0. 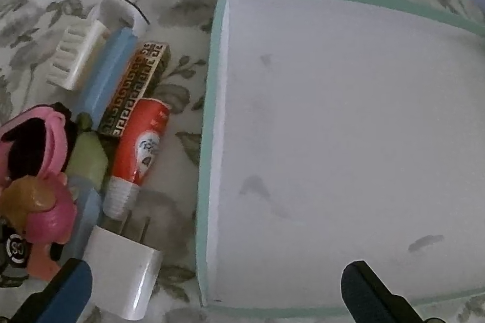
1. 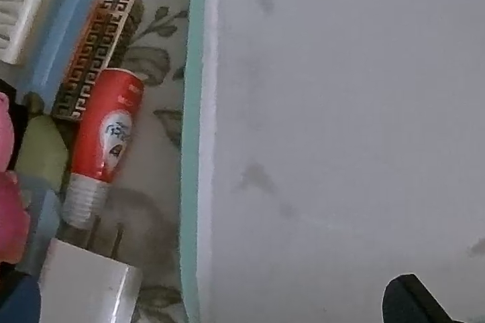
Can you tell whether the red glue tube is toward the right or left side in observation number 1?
left
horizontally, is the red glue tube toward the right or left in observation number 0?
left
